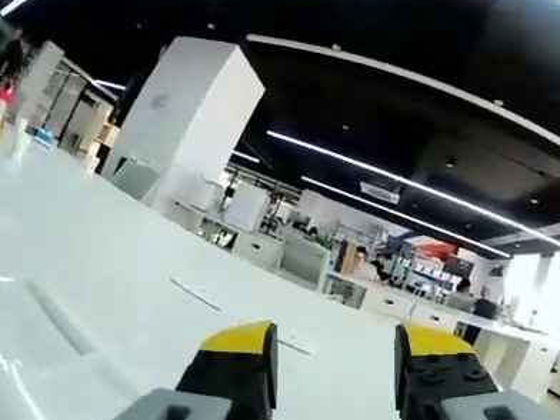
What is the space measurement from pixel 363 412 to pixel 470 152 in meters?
3.925

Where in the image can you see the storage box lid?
[19, 347]

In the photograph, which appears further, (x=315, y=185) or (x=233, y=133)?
(x=315, y=185)

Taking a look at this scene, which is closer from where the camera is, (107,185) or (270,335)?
(270,335)

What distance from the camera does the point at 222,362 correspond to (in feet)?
0.272

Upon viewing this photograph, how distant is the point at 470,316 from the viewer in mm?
2610

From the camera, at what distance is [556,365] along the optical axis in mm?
2330

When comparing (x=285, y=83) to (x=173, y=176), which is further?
(x=285, y=83)

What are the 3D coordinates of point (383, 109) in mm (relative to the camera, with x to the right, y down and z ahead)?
(1267, -1267, 3454)

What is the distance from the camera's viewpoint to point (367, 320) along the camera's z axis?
90.9 centimetres

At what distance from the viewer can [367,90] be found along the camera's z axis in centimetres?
326.9

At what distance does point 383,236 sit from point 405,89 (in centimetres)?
246.6

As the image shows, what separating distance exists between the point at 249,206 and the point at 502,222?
14.050ft

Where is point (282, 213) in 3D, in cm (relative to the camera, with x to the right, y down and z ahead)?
(3.5, 6.0, 501.5)

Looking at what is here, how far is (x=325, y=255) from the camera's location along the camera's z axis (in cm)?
222.7

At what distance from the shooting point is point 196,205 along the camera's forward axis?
9.762 feet

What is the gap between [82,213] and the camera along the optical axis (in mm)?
641

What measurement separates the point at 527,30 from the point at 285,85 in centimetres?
314.8
